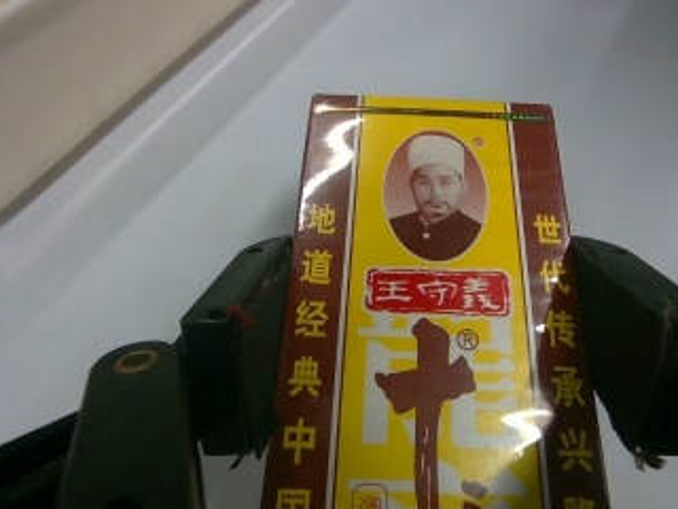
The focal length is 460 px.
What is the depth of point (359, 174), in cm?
9.1
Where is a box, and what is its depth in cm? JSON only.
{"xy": [435, 395], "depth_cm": 7.4}
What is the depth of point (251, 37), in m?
0.185
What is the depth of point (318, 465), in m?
0.069
